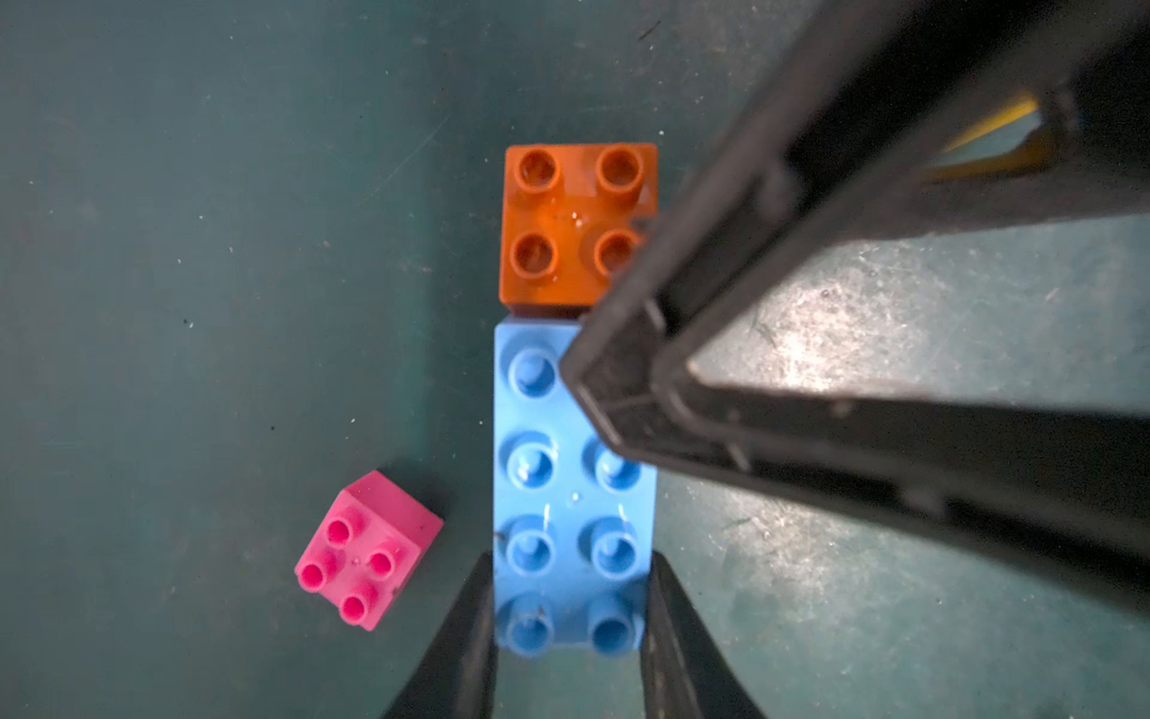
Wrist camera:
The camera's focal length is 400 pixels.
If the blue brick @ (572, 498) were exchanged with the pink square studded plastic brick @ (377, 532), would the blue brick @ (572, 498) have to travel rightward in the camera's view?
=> no
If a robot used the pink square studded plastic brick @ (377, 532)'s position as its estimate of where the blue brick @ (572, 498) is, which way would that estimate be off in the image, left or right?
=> left
